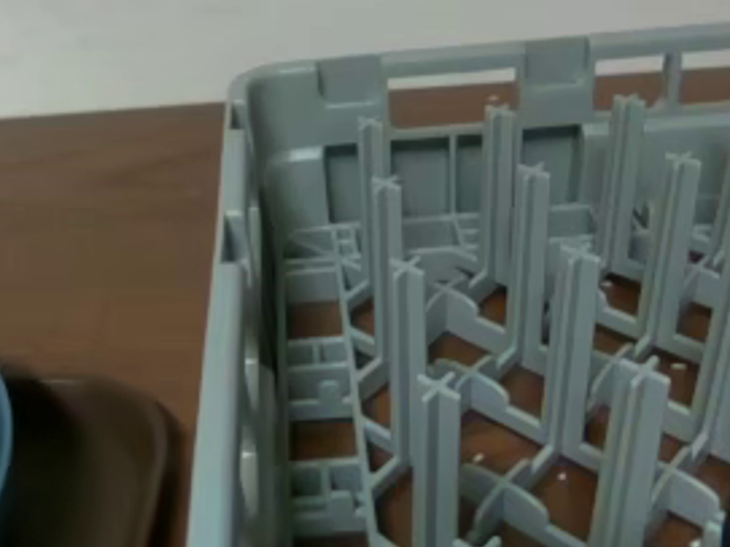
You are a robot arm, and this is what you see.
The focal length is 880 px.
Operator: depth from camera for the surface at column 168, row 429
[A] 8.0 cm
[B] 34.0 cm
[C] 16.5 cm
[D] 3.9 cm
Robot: [B] 34.0 cm
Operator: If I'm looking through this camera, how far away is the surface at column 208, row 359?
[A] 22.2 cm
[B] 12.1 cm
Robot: [A] 22.2 cm
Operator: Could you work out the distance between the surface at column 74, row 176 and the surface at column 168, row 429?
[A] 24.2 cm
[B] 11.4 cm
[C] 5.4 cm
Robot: [A] 24.2 cm
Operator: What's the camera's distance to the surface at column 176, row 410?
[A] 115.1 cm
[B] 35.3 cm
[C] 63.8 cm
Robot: [B] 35.3 cm
